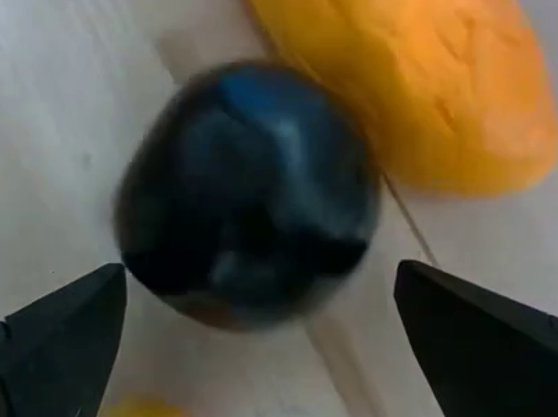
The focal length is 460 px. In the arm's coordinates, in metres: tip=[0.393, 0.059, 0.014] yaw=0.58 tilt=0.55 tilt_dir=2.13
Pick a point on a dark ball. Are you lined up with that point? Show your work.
Dark ball: at (246, 212)
Going straight down, the gripper lands at: (274, 287)
Gap right in the image ~ -0.008 m
Gap up in the image ~ 0.015 m
Image right, in the arm's axes = (cos(yaw), sin(yaw)) = (cos(0.58), sin(0.58)) = (0.836, 0.548)
Image up, in the arm's axes = (-sin(yaw), cos(yaw)) = (-0.548, 0.836)
Move = gap right * image right + gap up * image up = -0.008 * (0.836, 0.548) + 0.015 * (-0.548, 0.836) = (-0.015, 0.008) m
Target = tip + move = (0.393, 0.059) + (-0.015, 0.008) = (0.378, 0.067) m
Length of the move = sqrt((-0.015)**2 + 0.008**2) = 0.017 m
Lined up (within 0.02 m)? 0.017 < 0.02, so yes
